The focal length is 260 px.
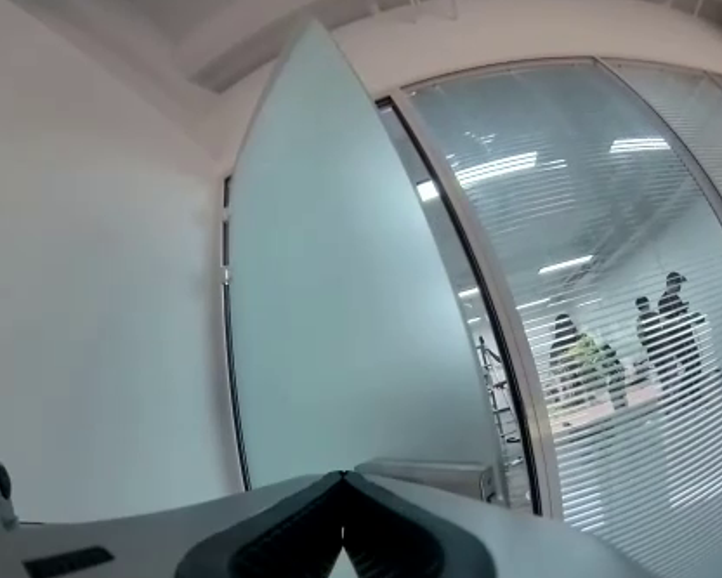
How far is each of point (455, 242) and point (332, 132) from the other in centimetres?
47.4

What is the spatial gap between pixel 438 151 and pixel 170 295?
1.047 m

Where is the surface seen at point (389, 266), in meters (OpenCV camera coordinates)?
(0.032, -0.026, 0.297)

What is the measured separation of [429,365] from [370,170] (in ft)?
0.834

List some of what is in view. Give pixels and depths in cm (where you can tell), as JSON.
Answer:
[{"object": "handle", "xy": [445, 478]}, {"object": "door", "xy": [328, 297], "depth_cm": 39.9}]

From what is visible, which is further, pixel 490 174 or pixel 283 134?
pixel 490 174

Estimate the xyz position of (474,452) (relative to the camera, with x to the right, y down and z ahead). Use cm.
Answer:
(10.0, 13.5, 18.7)

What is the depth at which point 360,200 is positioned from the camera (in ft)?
1.158

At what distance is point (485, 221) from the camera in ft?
2.450

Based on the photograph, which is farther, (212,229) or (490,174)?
(212,229)

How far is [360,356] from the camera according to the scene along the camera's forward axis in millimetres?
327

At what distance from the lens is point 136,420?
1.660 feet

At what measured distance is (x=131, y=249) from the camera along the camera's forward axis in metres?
0.691

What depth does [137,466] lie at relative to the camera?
0.448 meters

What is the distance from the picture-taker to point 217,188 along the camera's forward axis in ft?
4.014

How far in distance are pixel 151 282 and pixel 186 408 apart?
436 mm

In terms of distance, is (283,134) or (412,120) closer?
(283,134)

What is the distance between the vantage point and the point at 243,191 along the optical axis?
0.966 m
